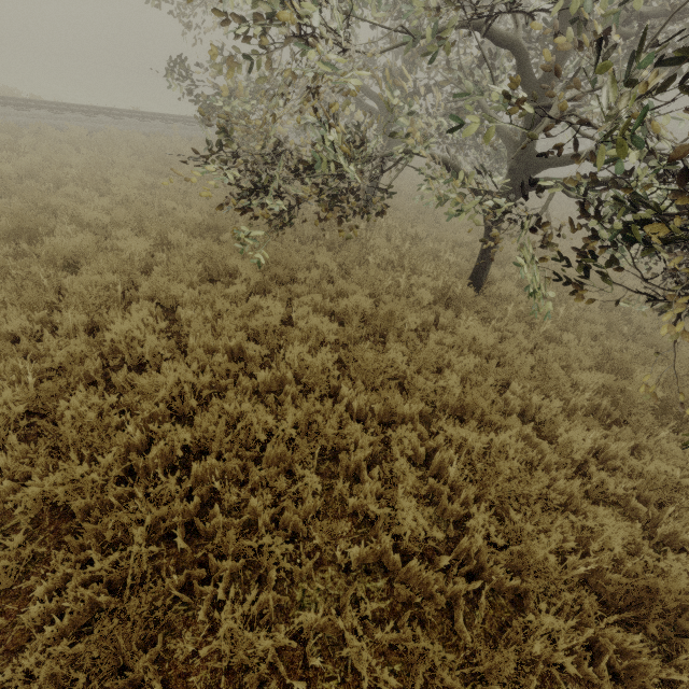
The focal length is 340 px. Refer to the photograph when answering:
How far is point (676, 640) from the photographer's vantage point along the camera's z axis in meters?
3.21

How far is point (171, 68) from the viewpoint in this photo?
9.32 m

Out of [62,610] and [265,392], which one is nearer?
[62,610]

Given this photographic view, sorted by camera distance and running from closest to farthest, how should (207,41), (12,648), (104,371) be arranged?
(12,648), (104,371), (207,41)

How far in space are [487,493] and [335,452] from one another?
1.81 metres

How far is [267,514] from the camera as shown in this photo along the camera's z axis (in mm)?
3365

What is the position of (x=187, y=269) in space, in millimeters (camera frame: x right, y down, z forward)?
(-3089, -1475, 6793)

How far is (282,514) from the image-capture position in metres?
3.60

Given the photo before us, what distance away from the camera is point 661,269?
1395cm

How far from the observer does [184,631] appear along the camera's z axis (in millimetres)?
2633

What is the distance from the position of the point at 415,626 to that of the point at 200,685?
173cm

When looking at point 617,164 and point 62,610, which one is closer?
point 62,610

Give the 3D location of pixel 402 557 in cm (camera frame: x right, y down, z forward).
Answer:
(58, 214, 347)

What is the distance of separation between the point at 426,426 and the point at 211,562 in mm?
3153

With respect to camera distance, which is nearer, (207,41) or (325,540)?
(325,540)

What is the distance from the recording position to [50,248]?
6387mm

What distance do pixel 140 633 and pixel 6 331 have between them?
4.51 meters

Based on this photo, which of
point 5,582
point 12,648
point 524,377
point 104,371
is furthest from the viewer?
point 524,377

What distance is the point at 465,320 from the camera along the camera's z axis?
21.7 feet

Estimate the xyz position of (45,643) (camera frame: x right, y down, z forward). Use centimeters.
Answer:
(-205, 205, 237)

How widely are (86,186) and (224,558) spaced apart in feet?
35.5

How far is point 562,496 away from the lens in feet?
12.8
